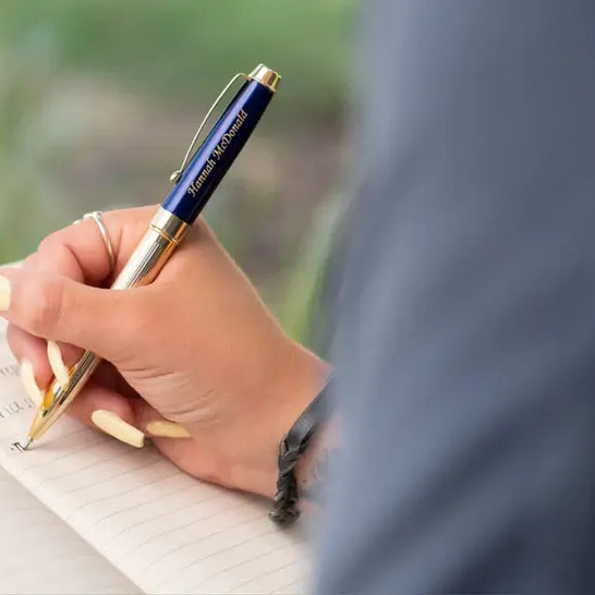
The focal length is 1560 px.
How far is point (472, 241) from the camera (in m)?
0.264
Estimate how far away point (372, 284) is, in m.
0.270
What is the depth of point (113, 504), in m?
0.456
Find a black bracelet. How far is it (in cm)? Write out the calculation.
Location: (292, 458)
Opposite edges: (277, 523), (327, 378)
Apparent size = √((327 − 277)² + (523 − 378)²) = 153 px
Actual size ≈ 4.6 cm
Distance from the camera = focal length × actual size ÷ apparent size = 1560 × 4.6 ÷ 153 = 46.9 cm
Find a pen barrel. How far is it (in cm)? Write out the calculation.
Location: (218, 150)
Opposite edges: (175, 216), (263, 84)
Apparent size = √((263 − 175)² + (216 − 84)²) = 159 px
Actual size ≈ 4.8 cm
Distance from the camera = focal length × actual size ÷ apparent size = 1560 × 4.8 ÷ 159 = 47.1 cm
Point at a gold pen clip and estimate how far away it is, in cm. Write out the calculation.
Location: (256, 76)
Opposite edges: (170, 179), (267, 67)
Apparent size = √((267 − 170)² + (179 − 67)²) = 148 px
Actual size ≈ 4.5 cm
Distance from the camera = focal length × actual size ÷ apparent size = 1560 × 4.5 ÷ 148 = 47.4 cm
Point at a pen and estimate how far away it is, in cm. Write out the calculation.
Location: (174, 218)
Opposite edges: (27, 446), (268, 71)
Apparent size = √((268 − 27)² + (446 − 71)²) = 446 px
Actual size ≈ 13.5 cm
Distance from the camera = focal length × actual size ÷ apparent size = 1560 × 13.5 ÷ 446 = 47.2 cm
